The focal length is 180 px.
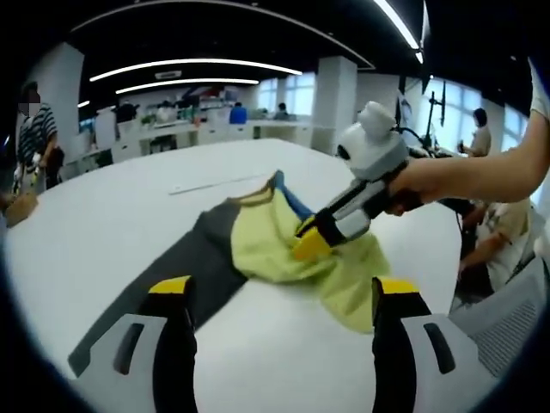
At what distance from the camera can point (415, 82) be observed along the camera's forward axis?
2.612 meters

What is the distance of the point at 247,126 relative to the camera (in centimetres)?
236.4

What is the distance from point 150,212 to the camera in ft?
1.069

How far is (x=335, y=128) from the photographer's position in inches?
147.85

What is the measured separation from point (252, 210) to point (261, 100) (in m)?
6.240

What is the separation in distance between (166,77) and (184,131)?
12.414ft

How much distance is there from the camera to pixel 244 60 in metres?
3.677

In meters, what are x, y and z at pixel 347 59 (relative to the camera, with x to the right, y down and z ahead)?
(1.513, -3.322, 3.059)

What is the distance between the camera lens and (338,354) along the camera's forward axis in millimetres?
130

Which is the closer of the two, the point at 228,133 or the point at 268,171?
the point at 268,171

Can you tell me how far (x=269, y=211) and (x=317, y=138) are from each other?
162.27 inches

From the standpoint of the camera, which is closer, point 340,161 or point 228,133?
point 340,161

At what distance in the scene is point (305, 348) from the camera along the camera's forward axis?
5.42 inches

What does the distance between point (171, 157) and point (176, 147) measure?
4.061 m

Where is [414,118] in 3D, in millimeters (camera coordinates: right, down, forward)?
(2964, -1899, 2958)

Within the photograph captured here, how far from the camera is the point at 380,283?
89 millimetres

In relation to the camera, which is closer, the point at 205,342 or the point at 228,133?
the point at 205,342
